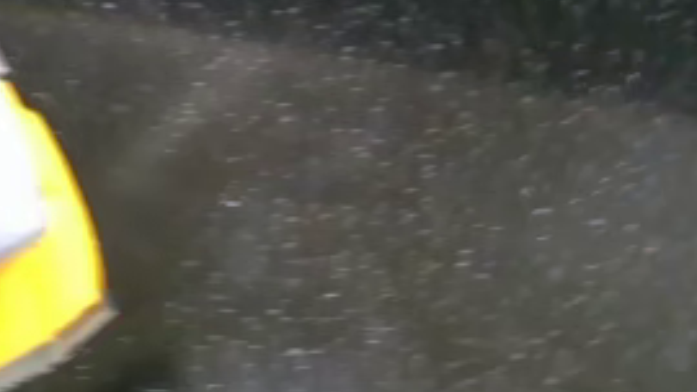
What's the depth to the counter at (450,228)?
8.8 in
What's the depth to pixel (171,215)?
7.5 in
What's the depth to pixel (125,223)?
7.3 in
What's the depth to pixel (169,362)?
7.3 in
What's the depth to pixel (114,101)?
7.4 in
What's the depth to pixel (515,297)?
9.0 in
